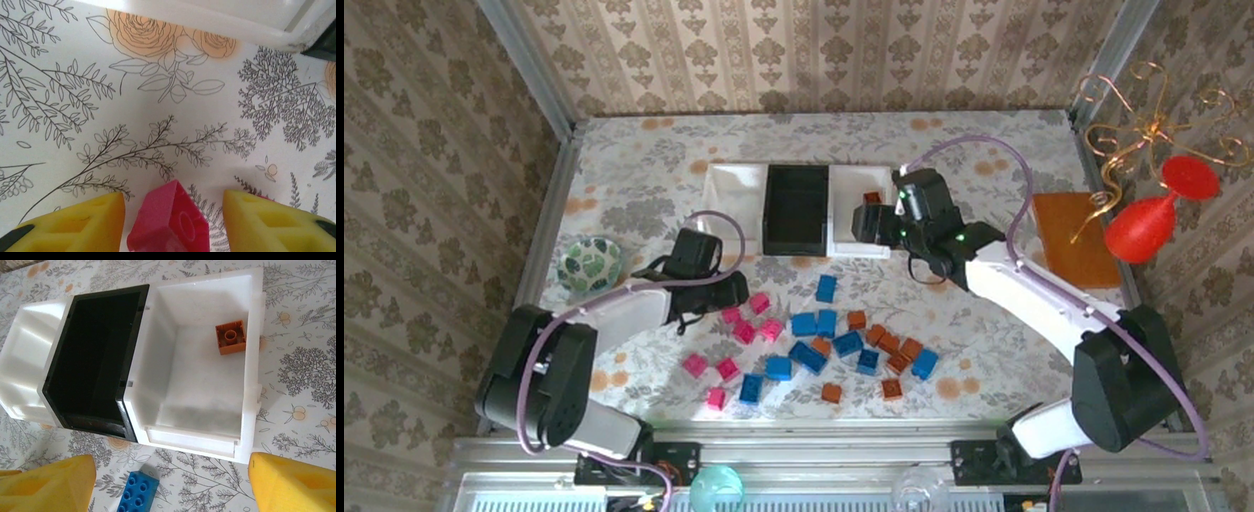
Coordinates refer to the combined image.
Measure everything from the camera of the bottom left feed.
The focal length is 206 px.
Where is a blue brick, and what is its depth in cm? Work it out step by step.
Position in the image: (137, 493)
Endpoints: (123, 489), (153, 499)
Size in pixels = sqrt((153 - 123)^2 + (499 - 489)^2) = 32 px
Actual size ≈ 3.6 cm
Distance = focal length * actual size / size in pixels = 206 * 3.6 / 32 = 23.2 cm
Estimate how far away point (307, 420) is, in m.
0.21
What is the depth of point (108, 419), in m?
0.24
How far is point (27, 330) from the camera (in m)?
0.34
